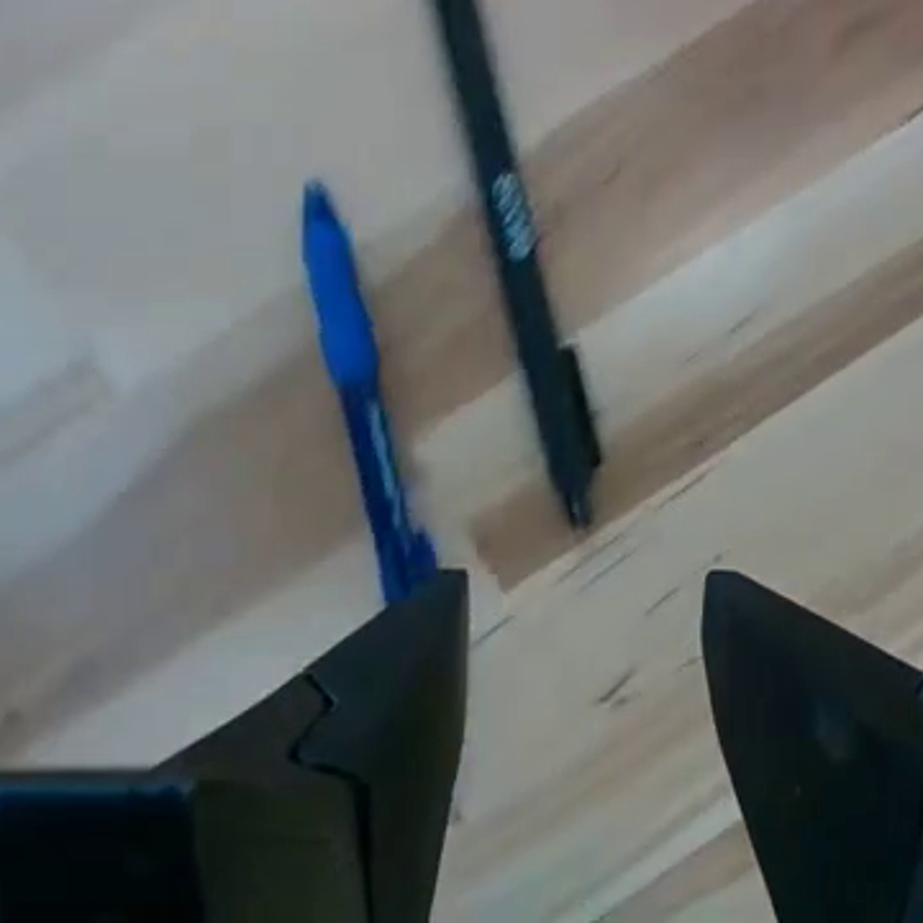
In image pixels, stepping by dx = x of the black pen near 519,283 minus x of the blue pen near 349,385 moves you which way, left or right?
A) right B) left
A)
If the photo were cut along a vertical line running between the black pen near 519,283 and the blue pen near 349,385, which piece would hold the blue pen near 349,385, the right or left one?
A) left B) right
A)
